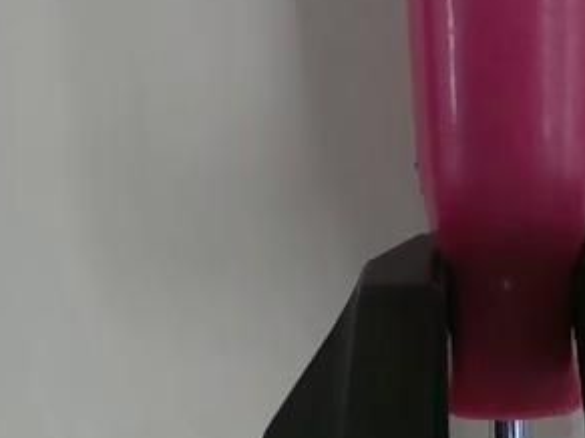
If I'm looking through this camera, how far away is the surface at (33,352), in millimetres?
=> 127 mm.
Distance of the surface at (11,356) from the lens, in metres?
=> 0.128 m.
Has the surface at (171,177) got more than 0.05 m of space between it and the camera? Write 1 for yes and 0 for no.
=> 1
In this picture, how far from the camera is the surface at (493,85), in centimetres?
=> 8.0 cm.
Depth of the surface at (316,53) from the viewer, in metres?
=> 0.096 m.
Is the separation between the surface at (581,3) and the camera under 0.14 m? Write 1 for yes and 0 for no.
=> 1
